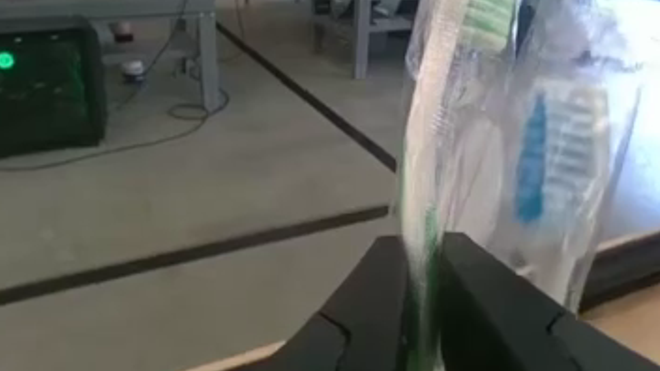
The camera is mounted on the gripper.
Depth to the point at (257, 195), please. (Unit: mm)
The camera is 2345 mm from the point at (257, 195).
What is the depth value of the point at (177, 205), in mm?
The point at (177, 205) sits about 2278 mm away.
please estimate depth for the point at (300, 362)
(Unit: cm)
6 cm from the camera.
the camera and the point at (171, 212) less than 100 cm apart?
no
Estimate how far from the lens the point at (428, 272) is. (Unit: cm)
10 cm or so.
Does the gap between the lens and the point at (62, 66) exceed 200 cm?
yes
